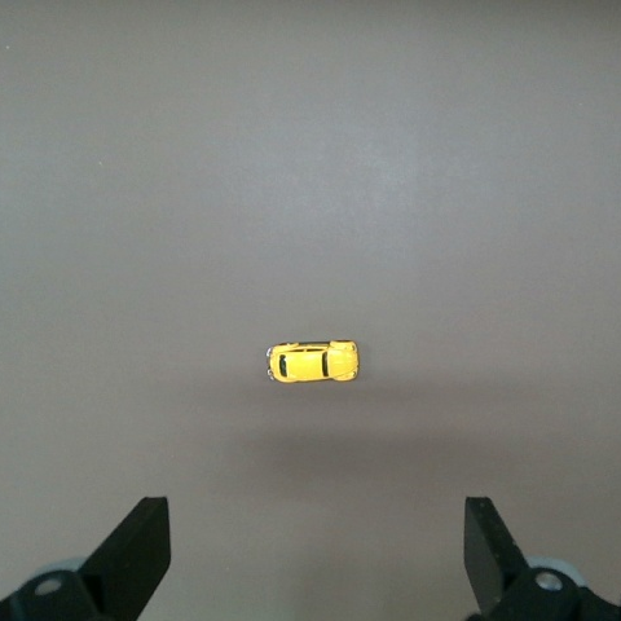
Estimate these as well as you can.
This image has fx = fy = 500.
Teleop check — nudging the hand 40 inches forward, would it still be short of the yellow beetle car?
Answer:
No.
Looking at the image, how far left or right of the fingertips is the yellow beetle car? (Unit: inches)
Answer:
Left by 1.3 inches.
